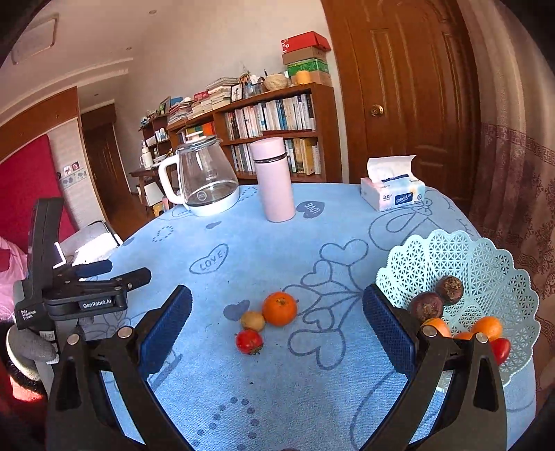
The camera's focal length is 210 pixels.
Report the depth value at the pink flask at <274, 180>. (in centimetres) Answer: 39.5
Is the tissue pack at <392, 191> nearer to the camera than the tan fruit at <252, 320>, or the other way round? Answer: tan fruit
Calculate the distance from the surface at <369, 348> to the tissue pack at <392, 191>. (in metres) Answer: 0.312
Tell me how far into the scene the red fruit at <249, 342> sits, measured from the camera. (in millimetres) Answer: 193
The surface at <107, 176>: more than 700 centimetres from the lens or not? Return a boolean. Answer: false
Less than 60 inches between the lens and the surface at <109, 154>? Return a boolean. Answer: false
